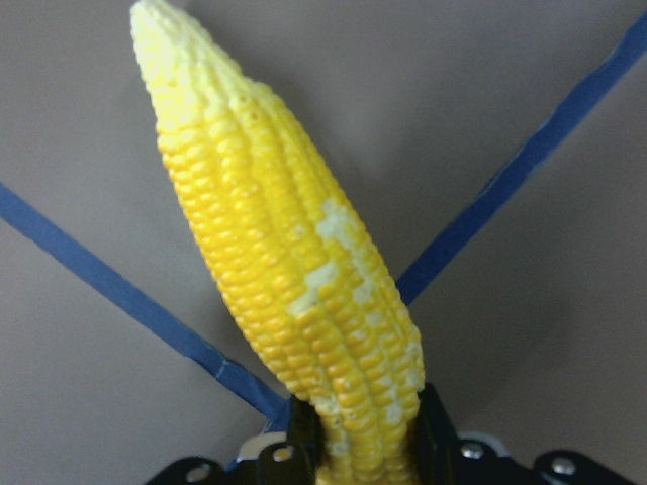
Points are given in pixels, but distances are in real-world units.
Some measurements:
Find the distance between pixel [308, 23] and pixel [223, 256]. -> Approximately 8.6 centimetres
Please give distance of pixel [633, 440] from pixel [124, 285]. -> Approximately 21.0 centimetres
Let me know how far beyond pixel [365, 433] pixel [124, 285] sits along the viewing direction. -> Approximately 4.3 centimetres
